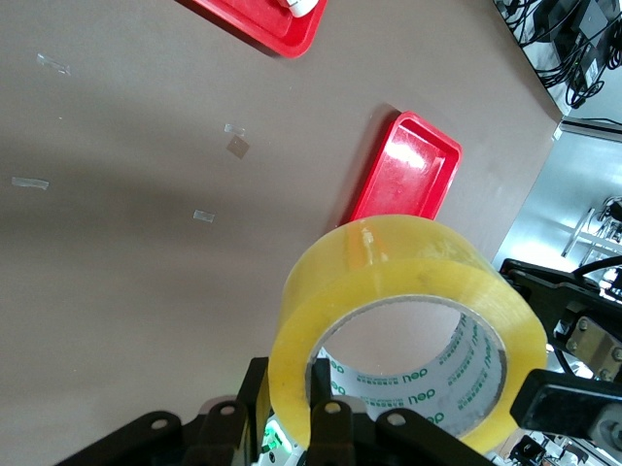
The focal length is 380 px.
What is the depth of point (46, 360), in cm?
49.8
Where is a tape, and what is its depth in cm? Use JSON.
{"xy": [376, 264], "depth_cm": 12.6}
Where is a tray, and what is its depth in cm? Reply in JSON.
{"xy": [418, 159], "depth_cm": 80.4}
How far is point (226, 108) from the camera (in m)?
0.510
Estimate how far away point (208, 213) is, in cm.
55.8
